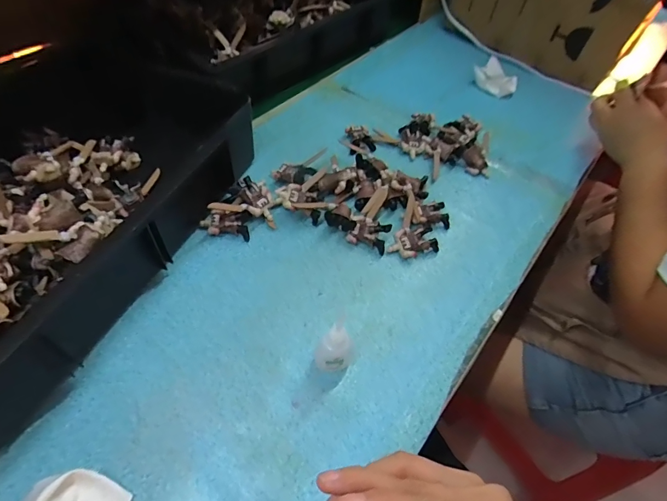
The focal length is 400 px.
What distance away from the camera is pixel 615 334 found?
0.559 m

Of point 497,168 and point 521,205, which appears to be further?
point 497,168

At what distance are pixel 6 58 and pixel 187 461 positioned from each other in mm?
716

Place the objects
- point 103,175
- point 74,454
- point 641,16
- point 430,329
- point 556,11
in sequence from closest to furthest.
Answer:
1. point 74,454
2. point 430,329
3. point 103,175
4. point 641,16
5. point 556,11

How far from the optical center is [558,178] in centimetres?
56.7

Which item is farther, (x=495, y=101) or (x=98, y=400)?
(x=495, y=101)

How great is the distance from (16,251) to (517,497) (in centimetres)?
117.8

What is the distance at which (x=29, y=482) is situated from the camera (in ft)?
1.039

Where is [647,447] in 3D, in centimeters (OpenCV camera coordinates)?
(45.9, 28.8, 58.4)

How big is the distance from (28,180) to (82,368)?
20.8 cm

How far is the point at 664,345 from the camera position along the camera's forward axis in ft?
1.652

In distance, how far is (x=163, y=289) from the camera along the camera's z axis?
1.394 ft

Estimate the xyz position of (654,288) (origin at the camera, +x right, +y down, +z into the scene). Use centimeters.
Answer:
(36.8, 4.4, 45.7)

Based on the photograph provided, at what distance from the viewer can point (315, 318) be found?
16.44 inches

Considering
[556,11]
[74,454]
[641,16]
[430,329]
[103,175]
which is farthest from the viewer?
[556,11]

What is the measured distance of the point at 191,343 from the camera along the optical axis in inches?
15.43

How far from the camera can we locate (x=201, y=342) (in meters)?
0.393

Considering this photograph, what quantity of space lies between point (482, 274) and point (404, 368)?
0.519ft

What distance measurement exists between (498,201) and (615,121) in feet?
0.649

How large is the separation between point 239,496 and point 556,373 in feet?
1.714

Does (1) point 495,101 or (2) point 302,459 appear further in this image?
(1) point 495,101

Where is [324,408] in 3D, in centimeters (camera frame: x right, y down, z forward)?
(-0.8, 14.5, 36.6)

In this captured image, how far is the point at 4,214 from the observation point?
36.7 centimetres
